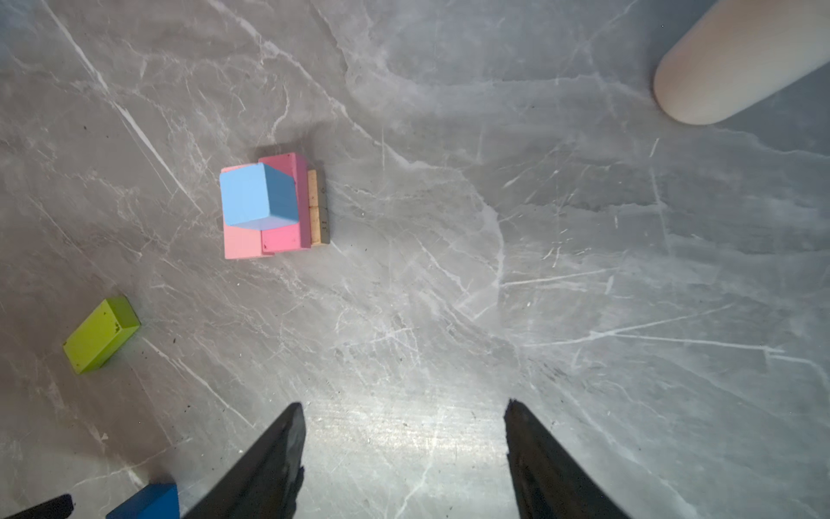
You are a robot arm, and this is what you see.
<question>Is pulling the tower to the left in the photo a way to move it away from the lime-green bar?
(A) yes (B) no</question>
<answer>(B) no</answer>
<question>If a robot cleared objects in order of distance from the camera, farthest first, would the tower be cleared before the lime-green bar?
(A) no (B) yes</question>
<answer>(A) no</answer>
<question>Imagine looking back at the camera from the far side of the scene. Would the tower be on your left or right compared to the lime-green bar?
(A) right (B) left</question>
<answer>(B) left</answer>
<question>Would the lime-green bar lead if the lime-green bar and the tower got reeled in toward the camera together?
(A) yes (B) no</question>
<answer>(B) no</answer>
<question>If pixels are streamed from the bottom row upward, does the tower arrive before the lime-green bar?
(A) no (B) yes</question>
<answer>(A) no</answer>
